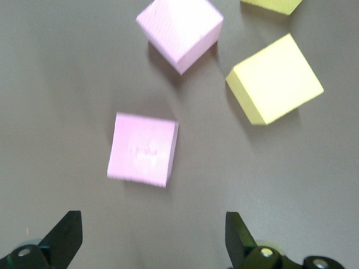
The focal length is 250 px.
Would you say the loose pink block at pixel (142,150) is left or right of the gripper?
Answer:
Left.
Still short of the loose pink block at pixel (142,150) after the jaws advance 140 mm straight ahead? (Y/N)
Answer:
N.
